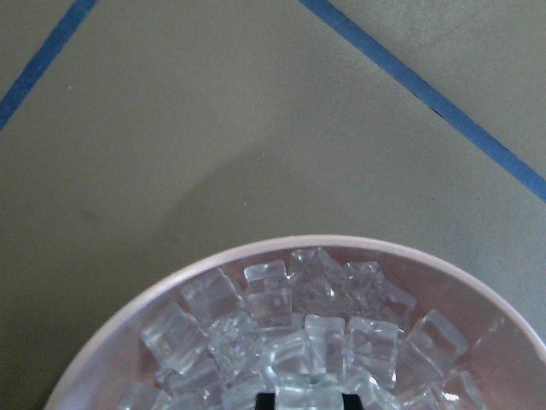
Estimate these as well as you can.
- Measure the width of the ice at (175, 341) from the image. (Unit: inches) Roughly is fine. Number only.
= 1
